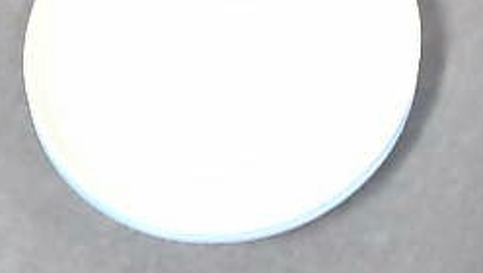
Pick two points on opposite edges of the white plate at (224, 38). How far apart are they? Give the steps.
Actual size ≈ 20.7 cm
Opposite edges: (24, 55), (417, 55)
Size in the image = 417 − 24 = 393 px
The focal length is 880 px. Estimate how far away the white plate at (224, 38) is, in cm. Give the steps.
Depth = focal length × actual size ÷ size in the image = 880 × 20.7 ÷ 393 = 46.4 cm
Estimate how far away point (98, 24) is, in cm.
48.4
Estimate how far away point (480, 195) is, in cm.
42.2
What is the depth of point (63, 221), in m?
0.440
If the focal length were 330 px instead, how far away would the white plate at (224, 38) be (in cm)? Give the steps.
Depth = focal length × actual size ÷ size in the image = 330 × 20.7 ÷ 393 = 17.4 cm
